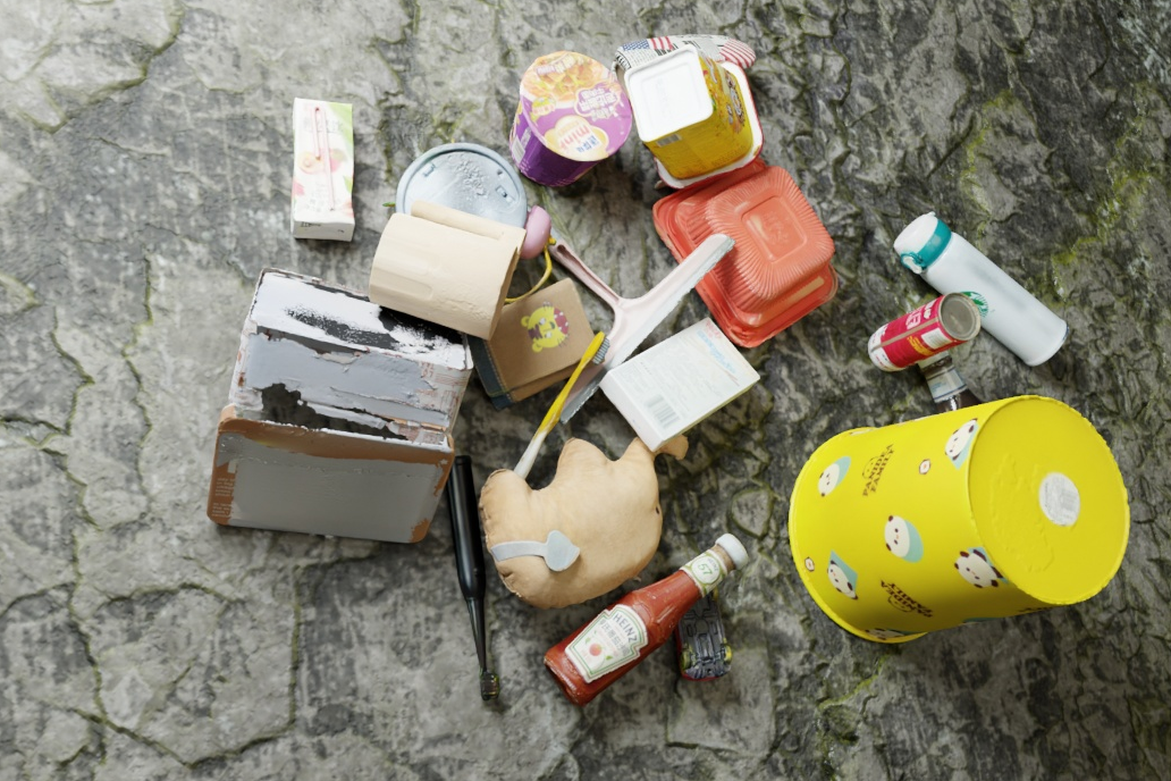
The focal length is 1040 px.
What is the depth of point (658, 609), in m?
0.91
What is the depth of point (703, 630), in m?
0.97
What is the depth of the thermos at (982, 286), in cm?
121.6
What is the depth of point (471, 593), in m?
0.90
